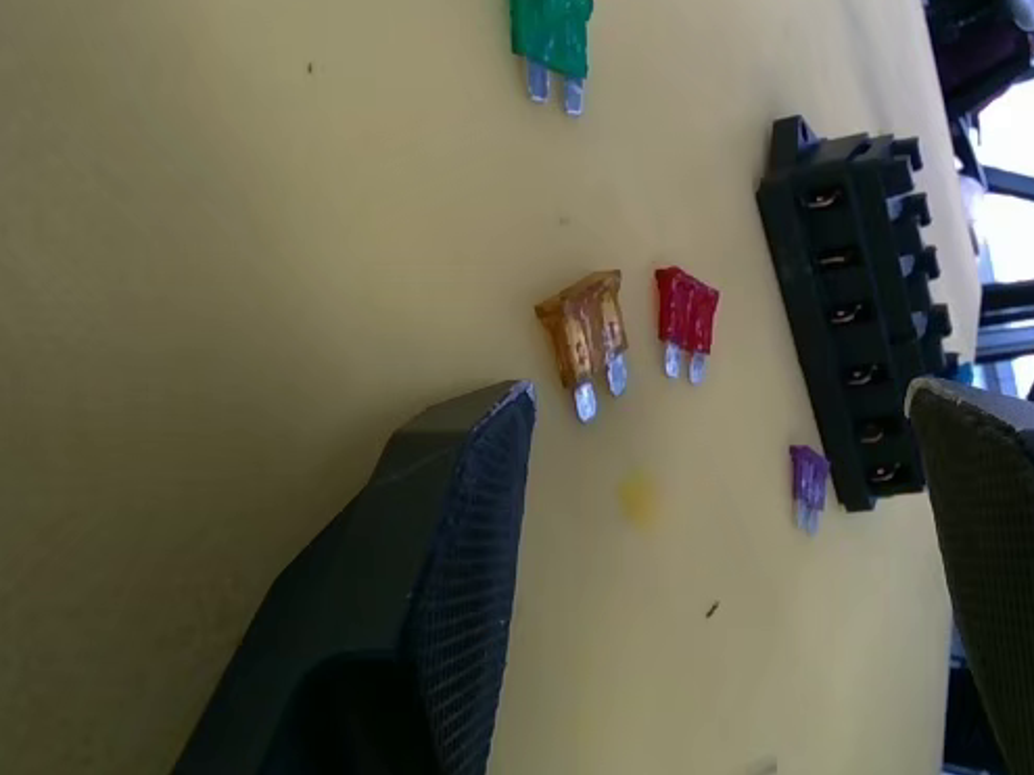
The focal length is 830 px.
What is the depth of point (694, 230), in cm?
16.7
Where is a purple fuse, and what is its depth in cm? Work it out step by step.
Location: (807, 464)
Edge pixels: (808, 447), (813, 532)
Size in pixels = √((813 − 808)² + (532 − 447)²) = 85 px
True size ≈ 2.1 cm
Depth = focal length × true size / size in pixels = 830 × 2.1 / 85 = 20.5 cm
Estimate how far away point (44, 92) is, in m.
0.063
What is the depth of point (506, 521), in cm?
8.1
